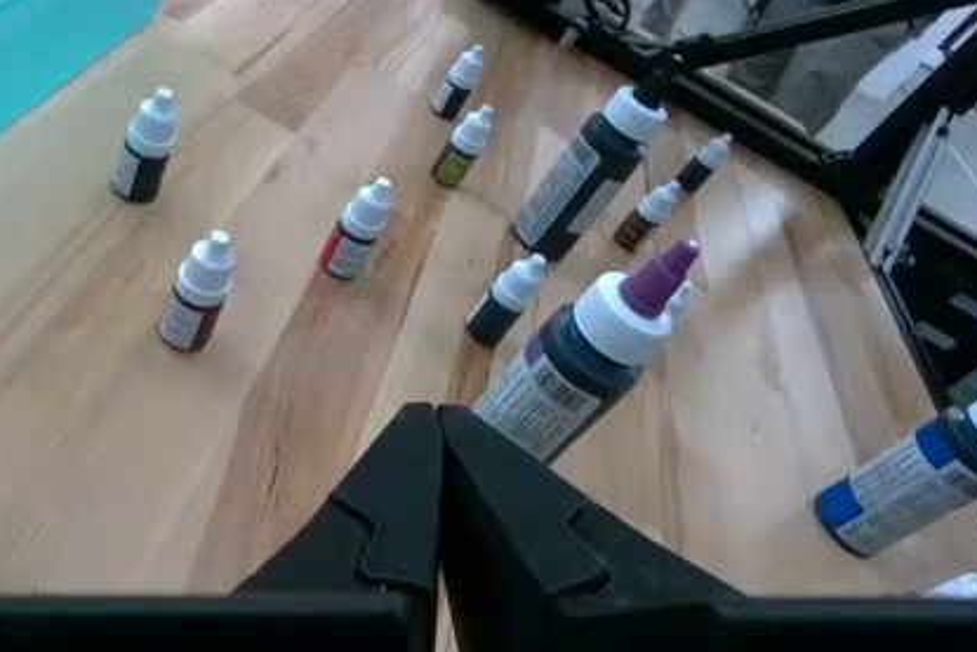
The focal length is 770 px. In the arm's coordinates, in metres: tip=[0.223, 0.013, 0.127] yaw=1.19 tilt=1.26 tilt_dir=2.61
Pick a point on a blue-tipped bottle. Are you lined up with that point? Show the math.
Blue-tipped bottle: at (964, 455)
Where the gripper would land, going straight down: below the image
Error right in the image ≈ 0.278 m
Error up in the image ≈ 0.131 m
Image right, in the arm's axes = (cos(yaw), sin(yaw)) = (cos(1.19), sin(1.19)) = (0.372, 0.928)
Image up, in the arm's axes = (-sin(yaw), cos(yaw)) = (-0.928, 0.372)
Move = error right * image right + error up * image up = 0.278 * (0.372, 0.928) + 0.131 * (-0.928, 0.372) = (-0.018, 0.307) m
New position = tip + move = (0.223, 0.013) + (-0.018, 0.307) = (0.205, 0.320) m
Length of the move = sqrt((-0.018)^2 + 0.307^2) = 0.308 m
Lined up (within 0.02 m)? 0.308 >= 0.02, so no
